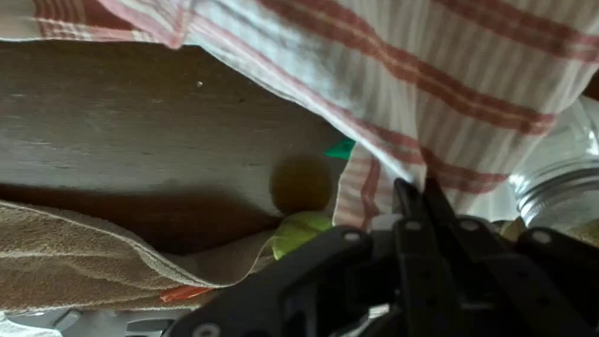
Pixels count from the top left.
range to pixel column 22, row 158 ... 0.304 m
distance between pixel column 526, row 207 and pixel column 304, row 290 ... 0.136 m
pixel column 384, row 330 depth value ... 0.088 m
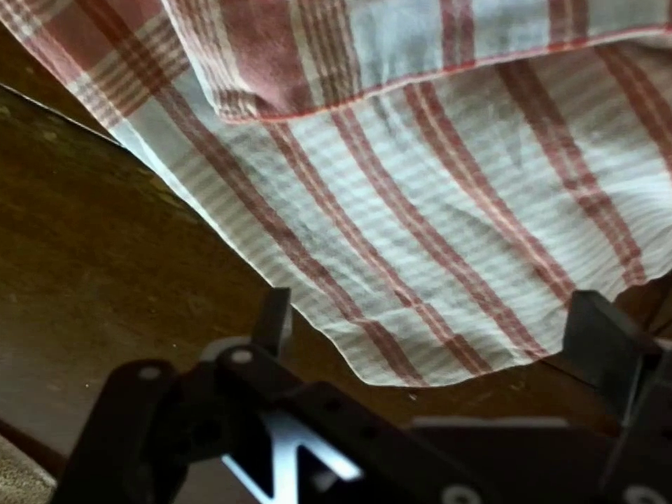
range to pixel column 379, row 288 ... 0.227 m
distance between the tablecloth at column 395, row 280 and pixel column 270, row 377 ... 0.122 m
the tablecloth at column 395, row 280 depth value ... 0.222 m
